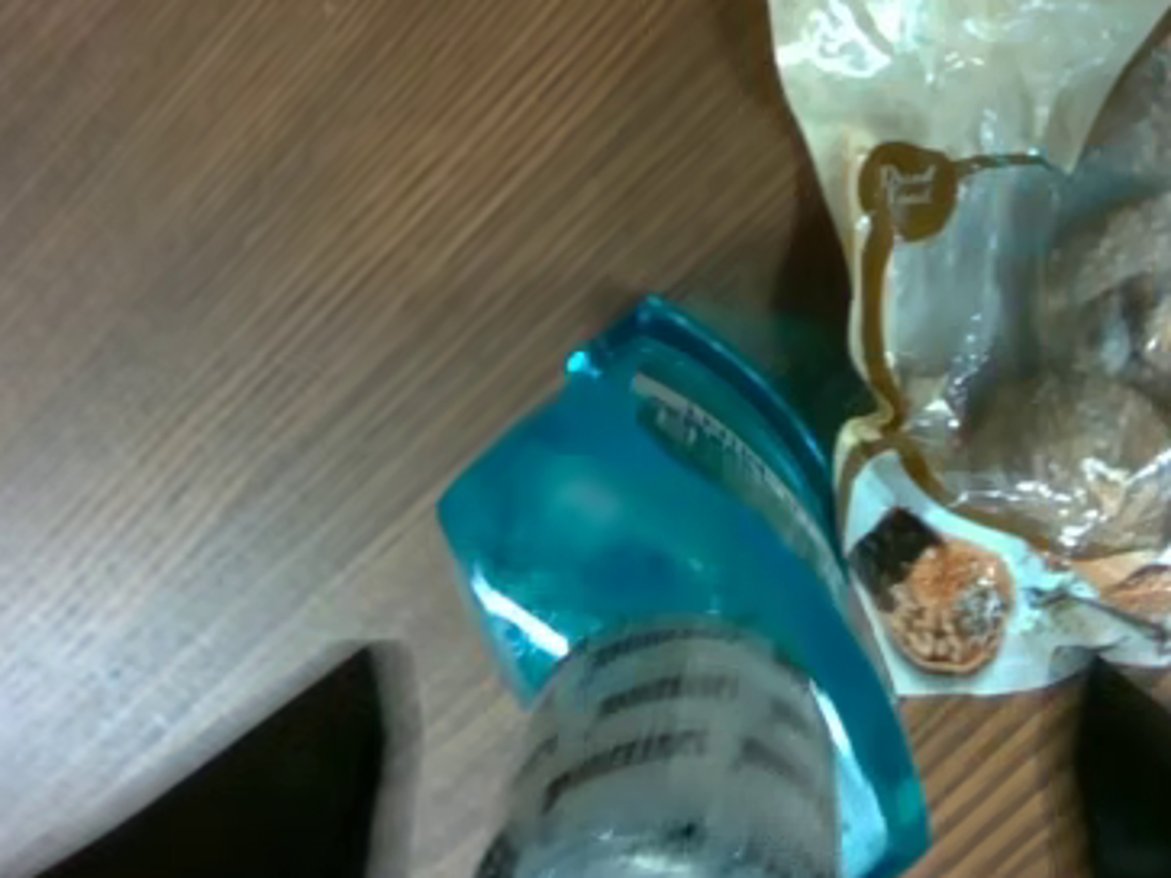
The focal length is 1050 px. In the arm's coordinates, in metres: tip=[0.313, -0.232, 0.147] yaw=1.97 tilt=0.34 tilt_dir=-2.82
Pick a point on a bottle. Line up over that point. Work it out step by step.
Bottle: at (633, 521)
Going straight down, the gripper lands at: (725, 695)
Offset right in the picture ≈ -0.010 m
Offset up in the picture ≈ 0.008 m
Picture right, in the arm's axes = (cos(yaw), sin(yaw)) = (cos(1.97), sin(1.97)) = (-0.389, 0.921)
Picture up, in the arm's axes = (-sin(yaw), cos(yaw)) = (-0.921, -0.389)
Move = offset right · picture right + offset up · picture up = -0.010 · (-0.389, 0.921) + 0.008 · (-0.921, -0.389) = (-0.003, -0.012) m
Target = tip + move = (0.313, -0.232) + (-0.003, -0.012) = (0.310, -0.244) m
Length of the move = √((-0.003)² + (-0.012)²) = 0.012 m
Lined up already (within 0.02 m)? 0.012 < 0.02, so yes
